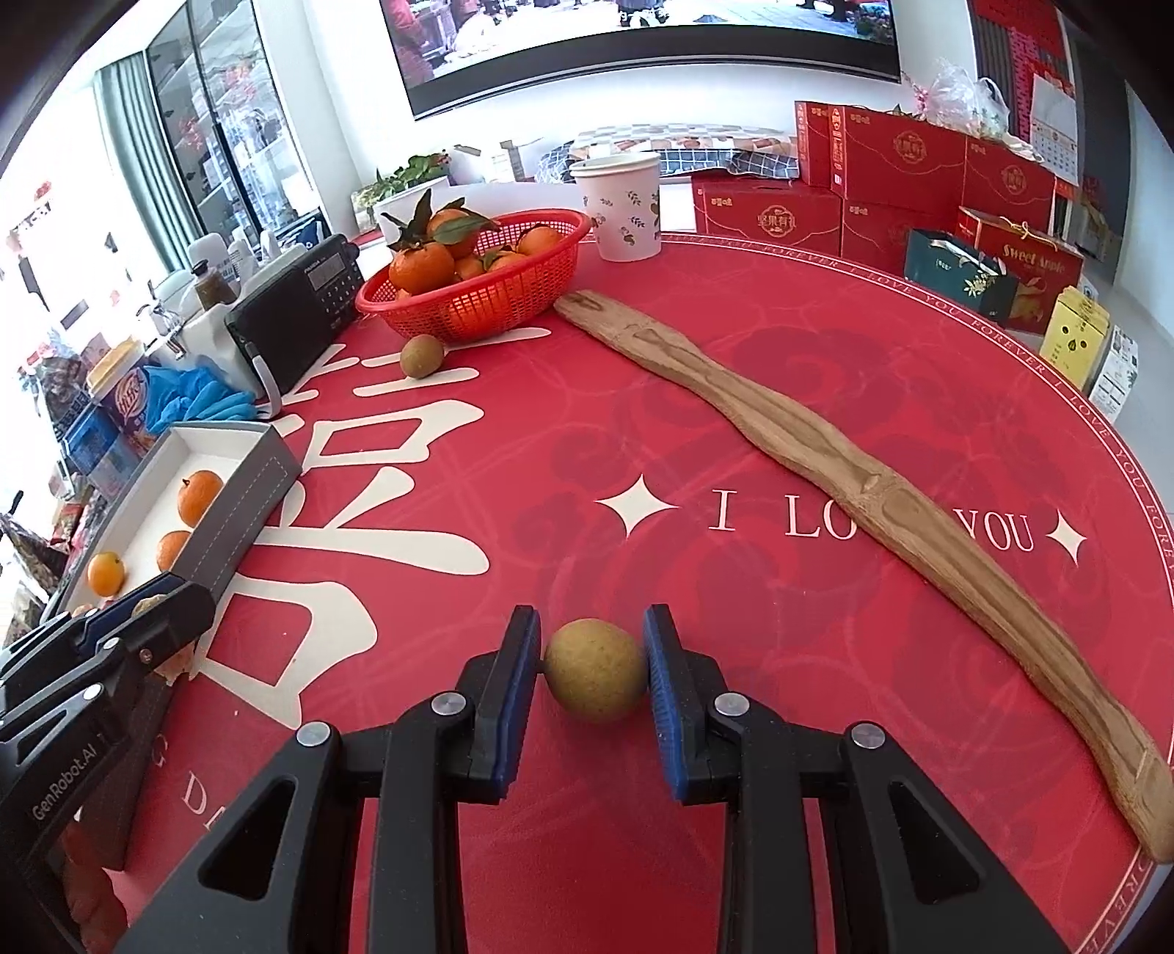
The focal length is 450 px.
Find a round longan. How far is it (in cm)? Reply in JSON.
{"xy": [595, 668], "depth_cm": 10.1}
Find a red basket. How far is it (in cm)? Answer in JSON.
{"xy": [469, 307], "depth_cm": 23.7}
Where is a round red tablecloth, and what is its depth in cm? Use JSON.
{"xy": [844, 410], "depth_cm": 17.7}
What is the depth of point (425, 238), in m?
0.261
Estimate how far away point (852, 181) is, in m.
0.825
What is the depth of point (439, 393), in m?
0.242
